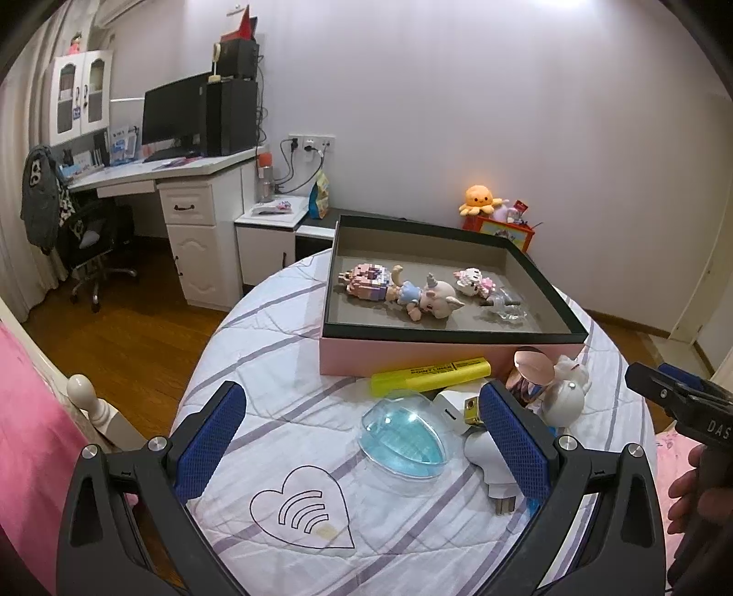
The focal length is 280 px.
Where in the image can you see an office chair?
(96,248)

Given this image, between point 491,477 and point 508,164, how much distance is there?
58.34 inches

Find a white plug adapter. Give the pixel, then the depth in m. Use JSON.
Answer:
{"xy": [486, 452], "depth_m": 0.165}

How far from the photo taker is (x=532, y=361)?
0.212 meters

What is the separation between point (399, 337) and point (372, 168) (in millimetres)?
1303

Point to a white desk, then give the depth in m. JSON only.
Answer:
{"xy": [183, 174], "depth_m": 0.878}

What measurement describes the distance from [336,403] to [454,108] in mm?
1405

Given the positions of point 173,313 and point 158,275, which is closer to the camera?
point 173,313

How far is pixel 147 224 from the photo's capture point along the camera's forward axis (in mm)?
1652

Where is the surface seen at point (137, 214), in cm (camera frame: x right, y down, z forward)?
(-170.8, -66.8, 160.2)

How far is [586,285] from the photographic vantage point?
148.5cm

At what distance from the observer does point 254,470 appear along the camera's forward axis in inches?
6.29

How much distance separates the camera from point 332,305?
308 mm

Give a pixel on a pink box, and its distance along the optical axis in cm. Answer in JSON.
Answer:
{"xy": [412, 355], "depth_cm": 22.6}

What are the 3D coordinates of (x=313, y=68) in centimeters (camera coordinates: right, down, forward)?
(-22.4, -113.4, 101.9)

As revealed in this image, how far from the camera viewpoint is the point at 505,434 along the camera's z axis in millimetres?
80

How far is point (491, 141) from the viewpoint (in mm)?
1133

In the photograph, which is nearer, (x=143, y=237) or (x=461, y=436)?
(x=461, y=436)

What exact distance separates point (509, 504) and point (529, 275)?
30.4cm

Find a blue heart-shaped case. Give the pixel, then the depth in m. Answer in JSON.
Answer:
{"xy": [403, 440], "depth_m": 0.189}

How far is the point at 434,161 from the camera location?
1247 mm

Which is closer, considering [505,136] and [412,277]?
[412,277]

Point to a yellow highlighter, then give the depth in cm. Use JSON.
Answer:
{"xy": [431, 374], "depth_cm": 22.0}
